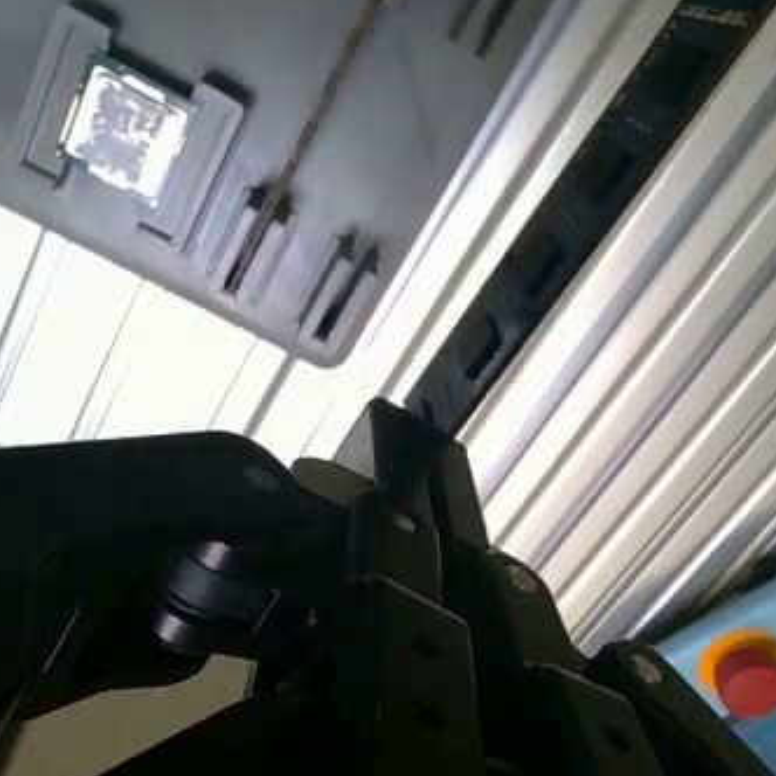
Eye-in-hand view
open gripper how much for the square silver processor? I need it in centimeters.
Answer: approximately 3.6 cm
